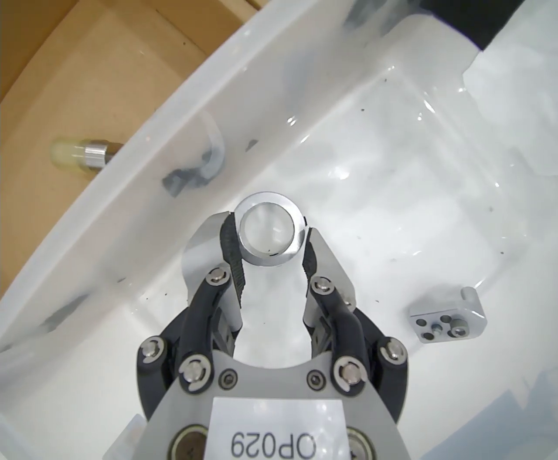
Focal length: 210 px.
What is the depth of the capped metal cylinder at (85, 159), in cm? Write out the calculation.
Real size: about 2.4 cm
Edge pixels: (85, 170), (86, 139)
Size in pixels = sqrt((86 - 85)^2 + (170 - 139)^2) = 31 px
Distance from the camera = focal length * real size / size in pixels = 210 * 2.4 / 31 = 16.3 cm
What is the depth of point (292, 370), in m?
0.06
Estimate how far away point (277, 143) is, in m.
0.14
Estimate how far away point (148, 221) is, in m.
0.09
